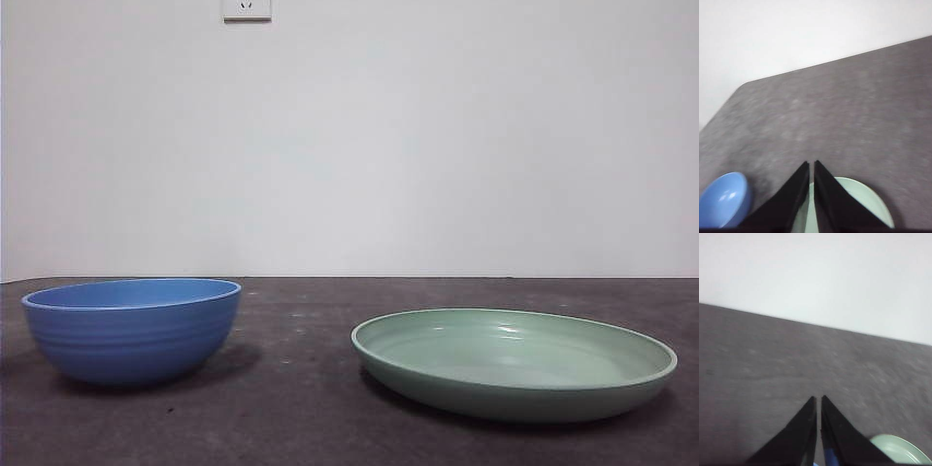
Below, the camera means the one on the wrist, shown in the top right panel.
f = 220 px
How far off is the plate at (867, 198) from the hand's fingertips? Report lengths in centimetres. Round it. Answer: 26 cm
